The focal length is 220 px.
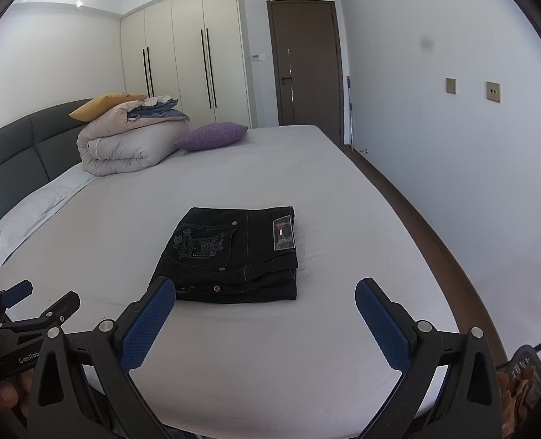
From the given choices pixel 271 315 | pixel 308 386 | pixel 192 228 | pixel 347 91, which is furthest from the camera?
pixel 347 91

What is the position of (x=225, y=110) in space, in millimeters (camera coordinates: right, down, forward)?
(-557, -1360, 2467)

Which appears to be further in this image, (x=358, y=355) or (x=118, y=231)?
(x=118, y=231)

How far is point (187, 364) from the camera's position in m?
0.21

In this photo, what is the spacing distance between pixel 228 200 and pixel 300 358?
0.45 meters

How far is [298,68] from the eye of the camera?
269.4 centimetres

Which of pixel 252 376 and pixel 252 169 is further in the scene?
pixel 252 169

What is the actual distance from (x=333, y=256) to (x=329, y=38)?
3.54 meters

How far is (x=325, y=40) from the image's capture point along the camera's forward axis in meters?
2.40

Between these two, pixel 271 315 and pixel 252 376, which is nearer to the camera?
pixel 252 376

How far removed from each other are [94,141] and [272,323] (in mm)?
1440

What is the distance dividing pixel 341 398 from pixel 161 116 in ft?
4.75

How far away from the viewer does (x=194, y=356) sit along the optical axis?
0.706 feet

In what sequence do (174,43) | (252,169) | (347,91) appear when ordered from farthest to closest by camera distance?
(347,91) > (174,43) > (252,169)

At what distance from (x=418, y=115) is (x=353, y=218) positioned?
1617 mm

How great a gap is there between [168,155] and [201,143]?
0.755 feet

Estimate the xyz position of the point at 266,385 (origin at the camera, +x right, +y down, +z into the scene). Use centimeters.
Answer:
(-0.4, 17.5, 18.3)

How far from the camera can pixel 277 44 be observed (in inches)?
98.13

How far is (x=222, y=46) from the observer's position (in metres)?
2.01

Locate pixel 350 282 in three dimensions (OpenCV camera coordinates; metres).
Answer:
(0.117, 0.092, 0.298)

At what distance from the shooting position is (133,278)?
34.2 centimetres

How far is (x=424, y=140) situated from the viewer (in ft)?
4.44

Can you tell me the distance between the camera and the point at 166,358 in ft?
0.69
